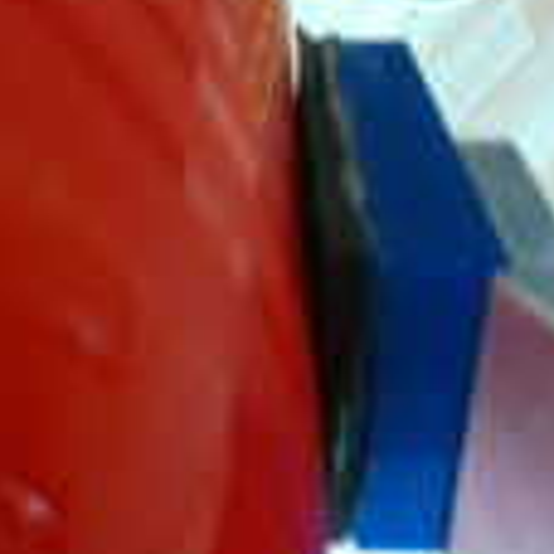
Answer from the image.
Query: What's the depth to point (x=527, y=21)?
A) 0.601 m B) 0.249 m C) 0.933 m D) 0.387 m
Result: D) 0.387 m
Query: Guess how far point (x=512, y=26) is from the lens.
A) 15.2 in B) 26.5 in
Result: A) 15.2 in
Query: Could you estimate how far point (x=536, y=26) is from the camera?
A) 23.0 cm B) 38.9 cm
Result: B) 38.9 cm
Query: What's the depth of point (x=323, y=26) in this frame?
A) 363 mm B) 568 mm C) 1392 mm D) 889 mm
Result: A) 363 mm
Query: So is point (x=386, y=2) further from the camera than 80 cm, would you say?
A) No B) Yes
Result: A) No
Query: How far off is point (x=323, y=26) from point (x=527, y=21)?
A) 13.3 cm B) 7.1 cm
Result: A) 13.3 cm
